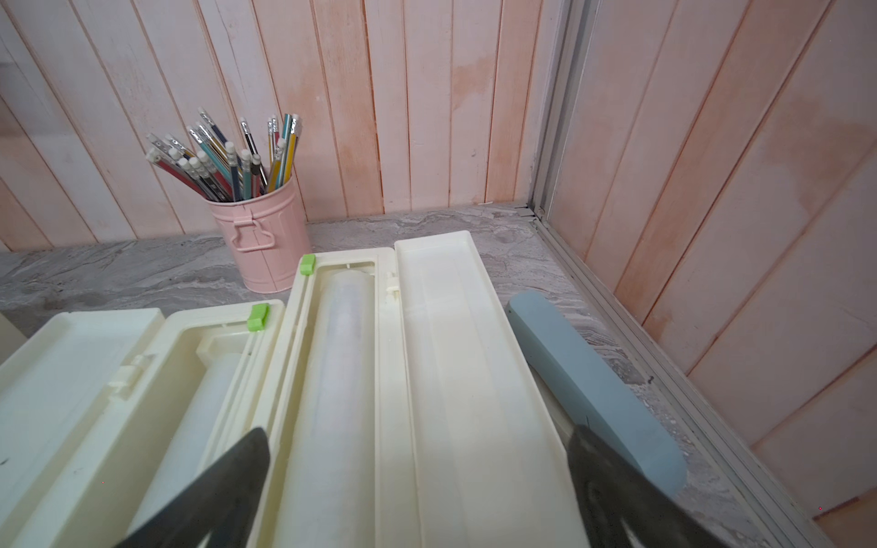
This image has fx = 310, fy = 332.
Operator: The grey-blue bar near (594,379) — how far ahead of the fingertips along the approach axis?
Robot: Close to 10.1 centimetres.
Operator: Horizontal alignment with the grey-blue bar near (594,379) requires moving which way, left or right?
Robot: I'm going with right.
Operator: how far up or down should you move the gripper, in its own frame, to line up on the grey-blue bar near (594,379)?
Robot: Go 7.4 centimetres down.
